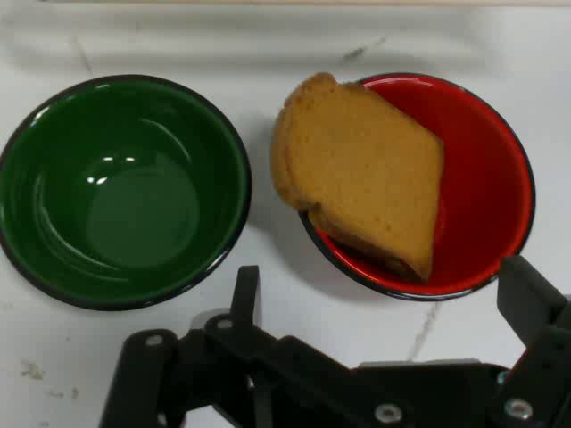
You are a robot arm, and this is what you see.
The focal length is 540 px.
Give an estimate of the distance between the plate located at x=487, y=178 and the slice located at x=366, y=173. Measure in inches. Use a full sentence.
The actual distance between the plate located at x=487, y=178 and the slice located at x=366, y=173 is close to 3.5 in.
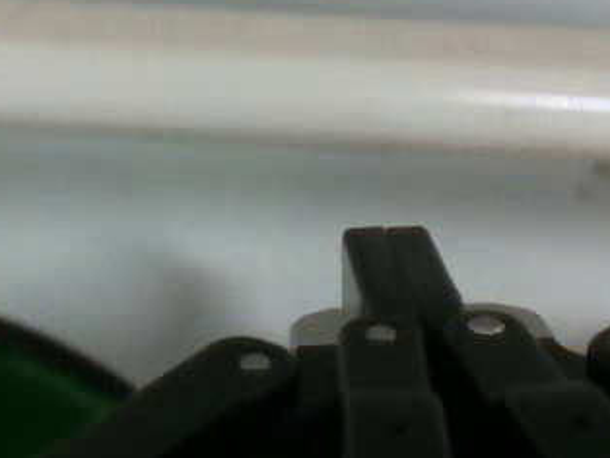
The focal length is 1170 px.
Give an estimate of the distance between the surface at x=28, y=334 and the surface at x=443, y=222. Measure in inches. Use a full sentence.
The actual distance between the surface at x=28, y=334 and the surface at x=443, y=222 is close to 4.3 in.
